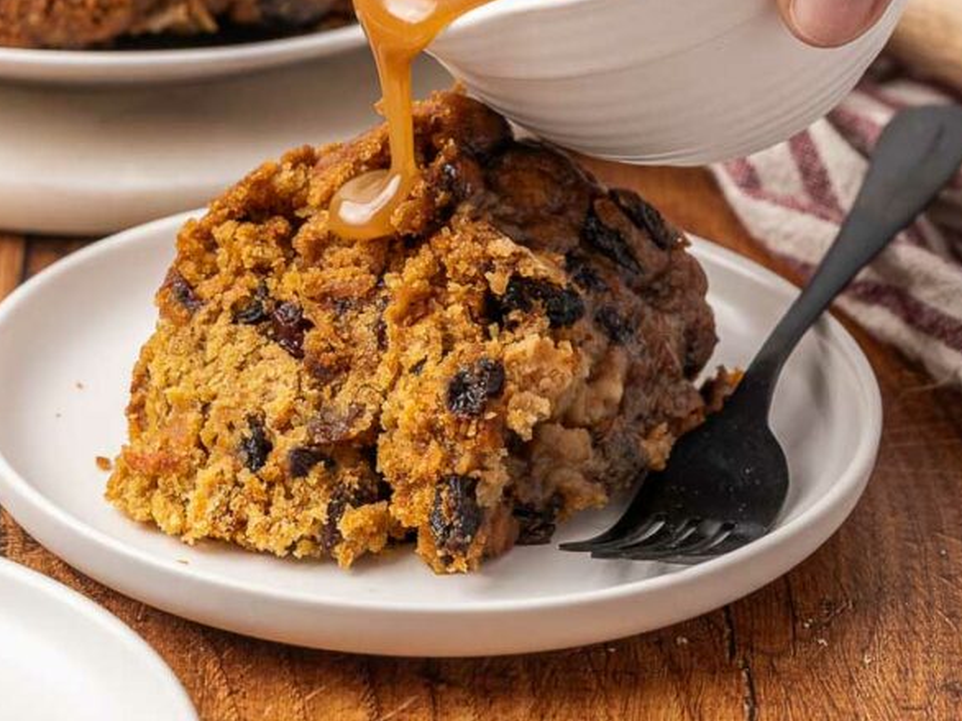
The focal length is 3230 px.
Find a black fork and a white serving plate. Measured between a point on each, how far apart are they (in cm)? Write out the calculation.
Black fork: at (741, 436), depth ≈ 60.9 cm
White serving plate: at (386, 595), depth ≈ 57.0 cm
Gap in the image plane ≈ 7.0 cm
Depth gap = 60.9 - 57.0 = 3.9 cm
Straight-line distance = √(gap in the image plane² + depth gap²) = √(7.0² + 3.9²) = 8.0 cm
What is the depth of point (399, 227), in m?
0.594
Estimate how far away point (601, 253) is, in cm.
60.7
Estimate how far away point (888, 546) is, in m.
0.616
